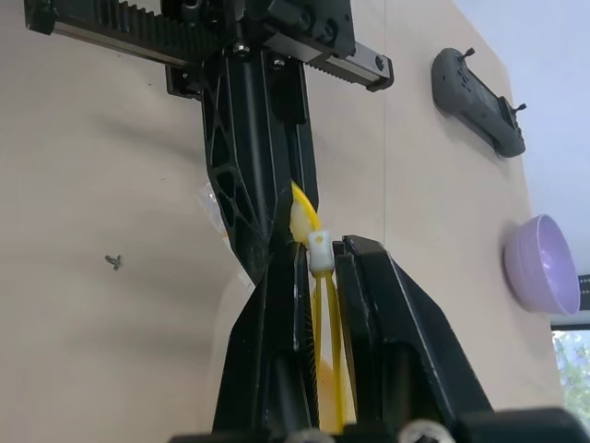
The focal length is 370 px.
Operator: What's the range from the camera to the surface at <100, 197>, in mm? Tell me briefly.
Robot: 169 mm from the camera.
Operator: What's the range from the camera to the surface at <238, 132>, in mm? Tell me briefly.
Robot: 105 mm from the camera.
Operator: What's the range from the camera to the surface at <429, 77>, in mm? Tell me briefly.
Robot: 444 mm from the camera.
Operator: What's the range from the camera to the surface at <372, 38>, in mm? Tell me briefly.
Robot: 381 mm from the camera.
